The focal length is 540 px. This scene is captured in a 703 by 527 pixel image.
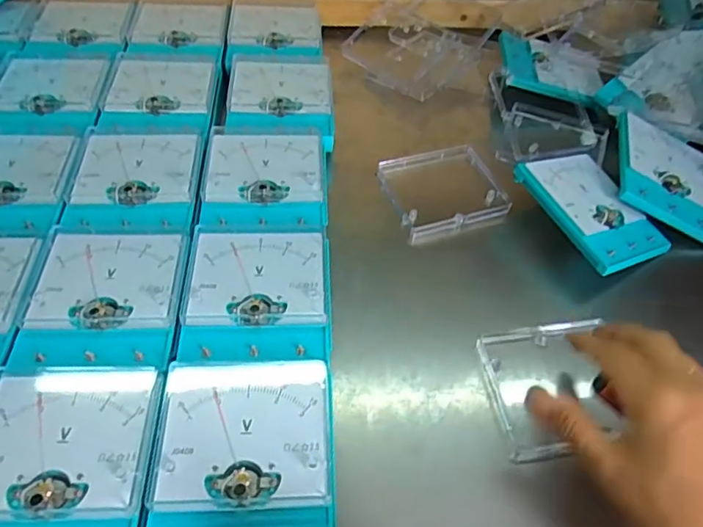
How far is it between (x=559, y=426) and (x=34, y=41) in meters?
0.597

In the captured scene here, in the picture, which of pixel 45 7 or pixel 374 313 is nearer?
pixel 374 313

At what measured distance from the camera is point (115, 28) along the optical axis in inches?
21.84

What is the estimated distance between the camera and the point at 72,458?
0.300 m

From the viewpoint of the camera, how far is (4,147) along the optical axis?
449mm

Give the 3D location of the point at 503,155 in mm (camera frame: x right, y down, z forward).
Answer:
(146, -105, 520)

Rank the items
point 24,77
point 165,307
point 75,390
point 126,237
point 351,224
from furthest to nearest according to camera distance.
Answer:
point 24,77 → point 351,224 → point 126,237 → point 165,307 → point 75,390

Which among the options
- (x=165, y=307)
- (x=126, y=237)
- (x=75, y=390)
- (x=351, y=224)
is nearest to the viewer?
(x=75, y=390)

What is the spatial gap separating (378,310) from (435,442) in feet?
0.345

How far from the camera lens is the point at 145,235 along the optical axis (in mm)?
400

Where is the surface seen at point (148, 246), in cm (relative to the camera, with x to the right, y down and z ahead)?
(-14.8, -1.3, 39.3)

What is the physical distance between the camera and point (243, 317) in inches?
14.27

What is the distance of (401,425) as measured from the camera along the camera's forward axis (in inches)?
13.98

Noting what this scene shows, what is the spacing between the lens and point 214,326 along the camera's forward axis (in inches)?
14.12

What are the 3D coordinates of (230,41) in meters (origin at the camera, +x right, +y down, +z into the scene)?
(-0.126, -0.232, 0.563)

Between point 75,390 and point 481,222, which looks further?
point 481,222

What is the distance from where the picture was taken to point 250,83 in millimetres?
519

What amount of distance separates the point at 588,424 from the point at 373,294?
179 mm

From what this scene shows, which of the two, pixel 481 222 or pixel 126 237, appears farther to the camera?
pixel 481 222

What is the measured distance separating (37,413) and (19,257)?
0.412 feet

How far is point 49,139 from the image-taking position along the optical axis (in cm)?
45.7

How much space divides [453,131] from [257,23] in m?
0.242

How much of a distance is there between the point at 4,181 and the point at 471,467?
1.340 ft
